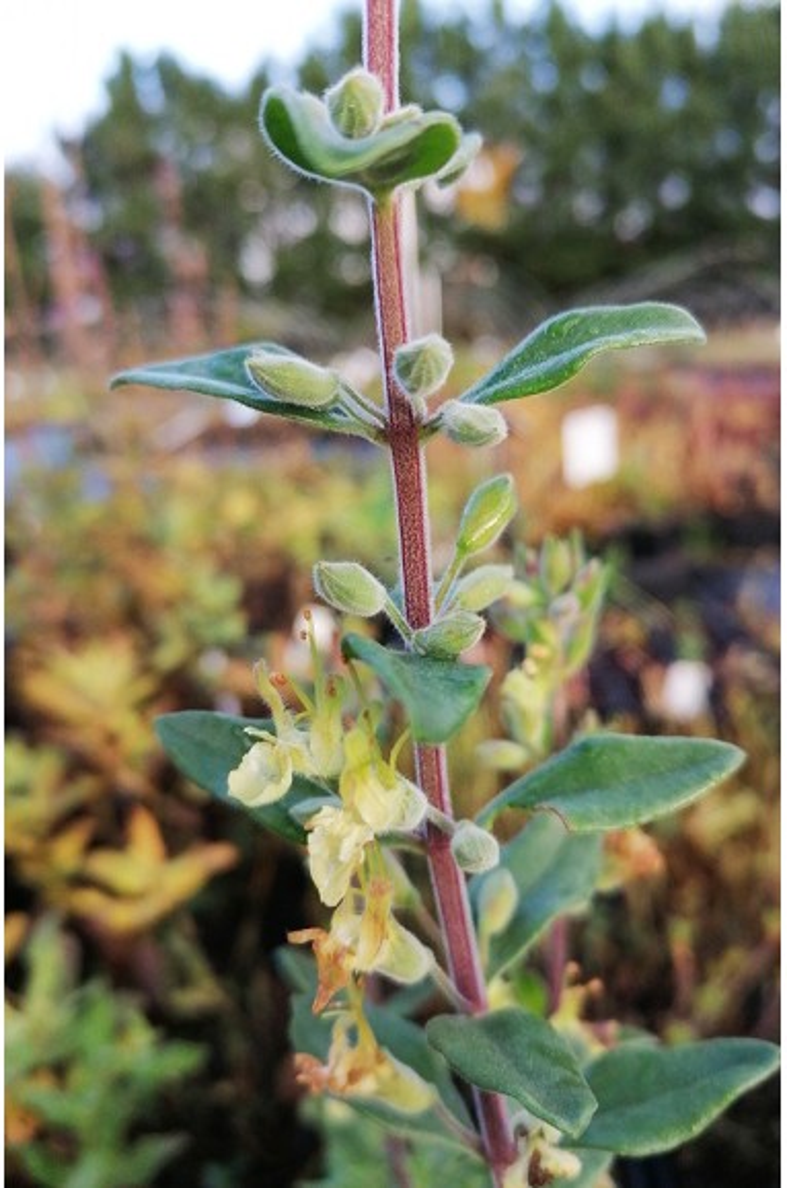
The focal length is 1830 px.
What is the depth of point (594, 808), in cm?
18.3
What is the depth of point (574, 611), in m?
0.231
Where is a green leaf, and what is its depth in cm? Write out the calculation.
Position in the image: (619, 780)
Opposite edges: (479, 812), (744, 757)
Span in the image = √((744 − 479)² + (812 − 757)²) = 271 px
Physical span ≈ 2.7 cm
Depth = focal length × physical span / span in the image = 1830 × 2.7 / 271 = 18.2 cm
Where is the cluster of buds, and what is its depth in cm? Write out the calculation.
Position in the image: (547, 646)
Opposite edges: (512, 769), (572, 537)
Span in the image = √((572 − 512)² + (769 − 537)²) = 240 px
Physical span ≈ 3.1 cm
Depth = focal length × physical span / span in the image = 1830 × 3.1 / 240 = 23.6 cm
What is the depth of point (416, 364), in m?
0.161
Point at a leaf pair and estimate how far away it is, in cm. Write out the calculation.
Position in the image: (498, 385)
Opposite edges: (111, 385), (703, 336)
Span in the image = √((703 − 111)² + (385 − 336)²) = 594 px
Physical span ≈ 5.6 cm
Depth = focal length × physical span / span in the image = 1830 × 5.6 / 594 = 17.3 cm
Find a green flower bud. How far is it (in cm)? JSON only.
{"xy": [292, 379], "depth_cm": 16.6}
